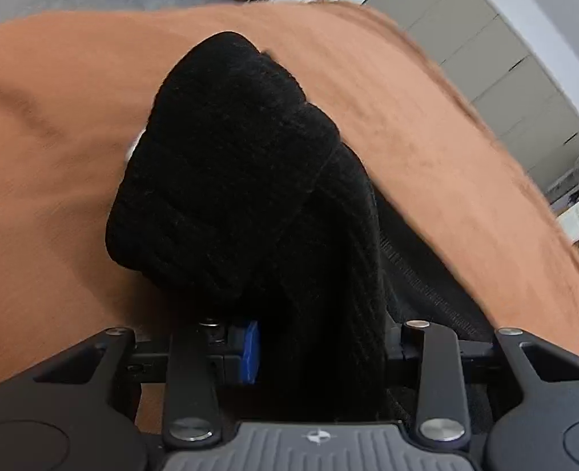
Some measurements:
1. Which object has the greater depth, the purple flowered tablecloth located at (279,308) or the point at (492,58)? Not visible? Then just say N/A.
N/A
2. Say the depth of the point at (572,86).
106.8 inches.
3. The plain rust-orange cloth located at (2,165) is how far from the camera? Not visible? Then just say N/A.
6.6 inches.
